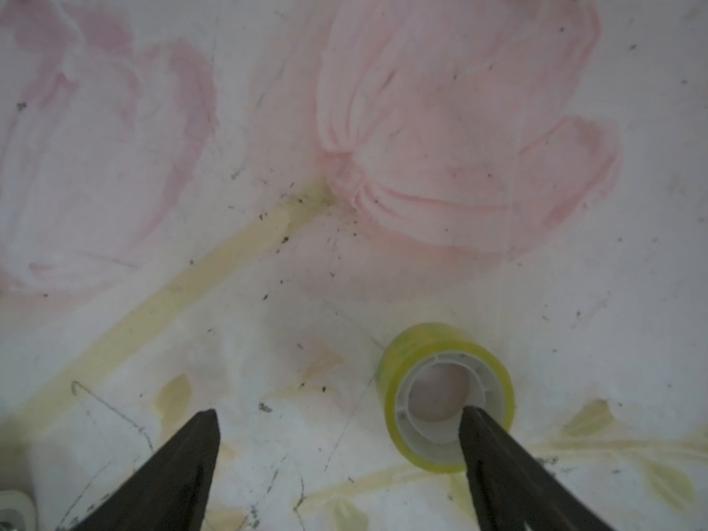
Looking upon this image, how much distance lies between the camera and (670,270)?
0.118 meters

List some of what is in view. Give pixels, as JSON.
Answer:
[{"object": "yellow-tinted glossy tape ring", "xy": [430, 342]}]

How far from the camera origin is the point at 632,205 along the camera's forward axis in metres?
0.115

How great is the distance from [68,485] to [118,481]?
1.9cm

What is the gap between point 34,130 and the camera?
96 mm

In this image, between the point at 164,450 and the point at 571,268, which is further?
the point at 571,268

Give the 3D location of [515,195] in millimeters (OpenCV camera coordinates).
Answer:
(58, -24, 111)

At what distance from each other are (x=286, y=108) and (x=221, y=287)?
0.209ft

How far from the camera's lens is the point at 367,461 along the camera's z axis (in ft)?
0.383

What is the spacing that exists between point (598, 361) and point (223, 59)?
0.172 meters

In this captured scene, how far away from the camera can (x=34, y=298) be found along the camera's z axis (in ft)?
0.332

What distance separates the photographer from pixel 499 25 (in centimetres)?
10.4

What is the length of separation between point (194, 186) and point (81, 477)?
0.365ft

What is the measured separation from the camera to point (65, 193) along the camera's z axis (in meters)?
0.099

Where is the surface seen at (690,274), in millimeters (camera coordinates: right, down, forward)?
(127, 3, 119)

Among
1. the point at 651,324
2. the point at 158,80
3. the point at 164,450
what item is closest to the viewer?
the point at 164,450

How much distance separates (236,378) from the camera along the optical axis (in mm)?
110

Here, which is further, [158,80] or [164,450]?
[158,80]
